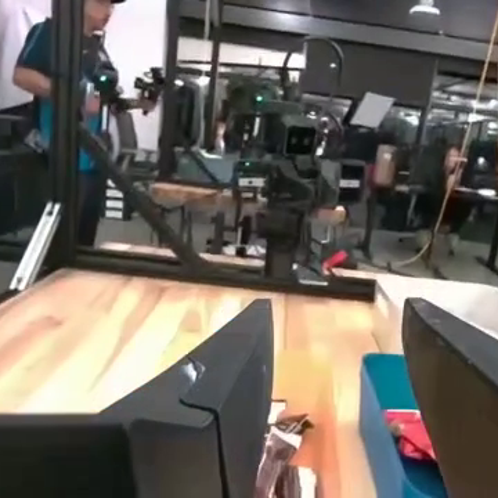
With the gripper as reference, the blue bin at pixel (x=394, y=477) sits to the right.
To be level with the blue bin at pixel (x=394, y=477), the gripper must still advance 12.3 cm.
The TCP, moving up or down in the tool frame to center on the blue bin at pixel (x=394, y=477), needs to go 18.6 cm down.
